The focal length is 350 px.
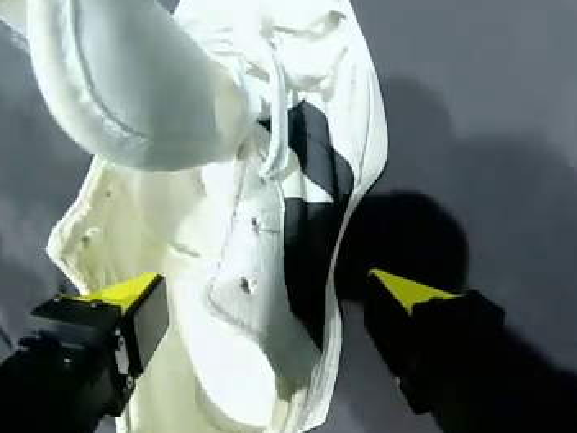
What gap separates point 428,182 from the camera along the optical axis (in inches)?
6.70

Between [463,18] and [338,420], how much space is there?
24.7cm

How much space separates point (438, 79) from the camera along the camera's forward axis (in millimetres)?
166

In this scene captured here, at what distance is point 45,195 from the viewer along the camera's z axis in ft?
0.809

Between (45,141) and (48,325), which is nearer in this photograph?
(48,325)

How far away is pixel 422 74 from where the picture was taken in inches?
6.62

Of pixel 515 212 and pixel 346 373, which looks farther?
pixel 346 373

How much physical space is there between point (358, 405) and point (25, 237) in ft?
0.999

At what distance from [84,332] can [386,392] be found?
16.6 centimetres

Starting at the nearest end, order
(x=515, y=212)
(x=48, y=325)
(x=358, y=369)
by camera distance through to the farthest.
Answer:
(x=48, y=325), (x=515, y=212), (x=358, y=369)

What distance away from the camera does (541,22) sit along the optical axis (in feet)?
0.474

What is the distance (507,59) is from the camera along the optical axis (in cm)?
15.4

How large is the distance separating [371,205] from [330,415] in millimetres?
129

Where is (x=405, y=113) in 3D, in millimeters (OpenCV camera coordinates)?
(63, -52, 172)

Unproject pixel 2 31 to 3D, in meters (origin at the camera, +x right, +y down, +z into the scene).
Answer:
(-0.370, -0.217, 0.285)

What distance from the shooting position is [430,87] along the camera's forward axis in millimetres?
167

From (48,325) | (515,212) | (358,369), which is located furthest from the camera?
(358,369)

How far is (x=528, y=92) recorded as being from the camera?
0.152 metres

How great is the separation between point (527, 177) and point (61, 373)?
20.8 centimetres

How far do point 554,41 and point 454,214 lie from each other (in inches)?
4.91

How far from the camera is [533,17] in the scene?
0.146 m

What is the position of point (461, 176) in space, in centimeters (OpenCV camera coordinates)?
(9.1, -1.8, 16.5)

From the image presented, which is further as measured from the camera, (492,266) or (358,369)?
(358,369)
